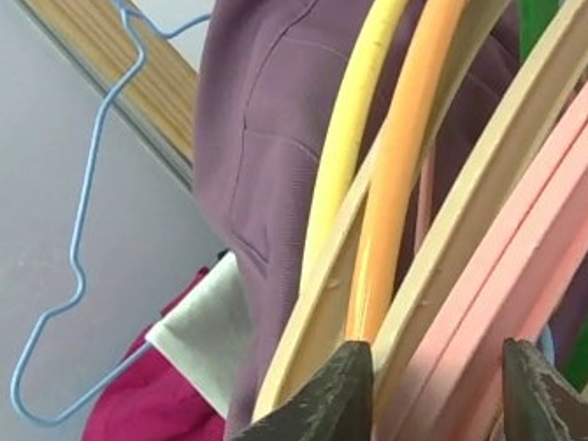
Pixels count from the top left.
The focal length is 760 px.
From the camera's viewpoint, the closer of pixel x=129, y=415 and pixel x=420, y=65 is pixel x=420, y=65.
Pixel x=125, y=206 lies at a distance from pixel x=129, y=415 of about 10.2 inches.
The scene depth at pixel x=127, y=222 is 36.9 inches.
When pixel x=125, y=206 and pixel x=218, y=88 are compared by camera distance, the farther is pixel x=125, y=206.
Pixel x=35, y=111 sits 34.6 inches from the camera.
Looking through the camera, pixel x=199, y=222 is about 39.2 inches away.
